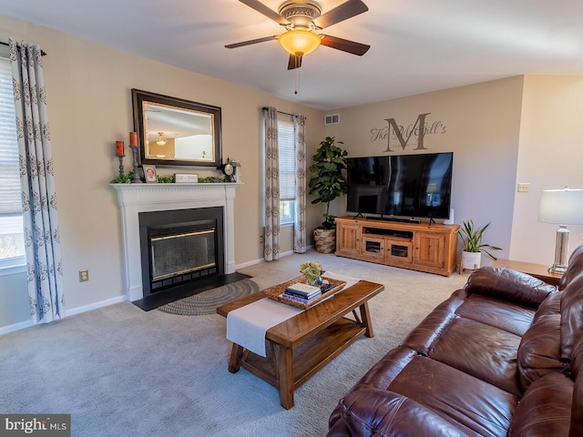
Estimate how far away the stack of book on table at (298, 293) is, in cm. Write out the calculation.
Opposite edges: (286, 287), (319, 296)
Actual size ≈ 24.5 cm
Size in the image = √((319 − 286)² + (296 − 287)²) = 34 px
Focal length ≈ 310 px
Depth = focal length × actual size / size in the image = 310 × 24.5 / 34 = 223.4 cm
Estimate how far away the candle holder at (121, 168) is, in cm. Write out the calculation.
Opposite edges: (121, 155), (121, 178)
Actual size ≈ 24.0 cm
Size in the image = 178 − 155 = 23 px
Depth = focal length × actual size / size in the image = 310 × 24.0 / 23 = 323.5 cm
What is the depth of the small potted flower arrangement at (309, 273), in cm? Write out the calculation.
Opposite edges: (312, 260), (312, 284)
Actual size ≈ 18.5 cm
Size in the image = 284 − 260 = 24 px
Depth = focal length × actual size / size in the image = 310 × 18.5 / 24 = 239.0 cm
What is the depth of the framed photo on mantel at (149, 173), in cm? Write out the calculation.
Opposite edges: (148, 164), (151, 183)
Actual size ≈ 20.9 cm
Size in the image = √((151 − 148)² + (183 − 164)²) = 19 px
Depth = focal length × actual size / size in the image = 310 × 20.9 / 19 = 341.0 cm
